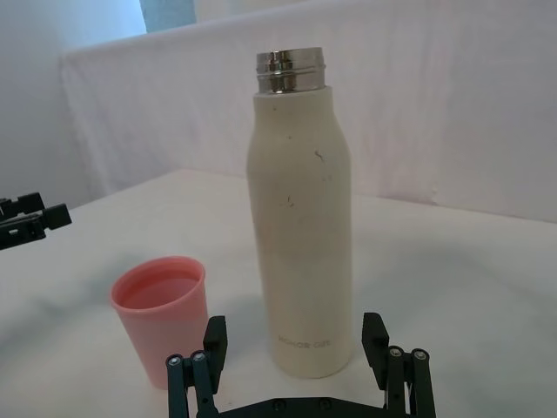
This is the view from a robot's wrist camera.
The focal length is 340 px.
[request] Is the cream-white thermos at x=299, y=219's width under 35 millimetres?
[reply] nope
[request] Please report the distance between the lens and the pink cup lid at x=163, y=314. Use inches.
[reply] around 8.7 inches
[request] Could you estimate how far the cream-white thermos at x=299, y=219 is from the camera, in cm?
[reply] around 20.2 centimetres
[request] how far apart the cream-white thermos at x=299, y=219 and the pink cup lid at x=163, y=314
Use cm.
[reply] around 10.9 centimetres
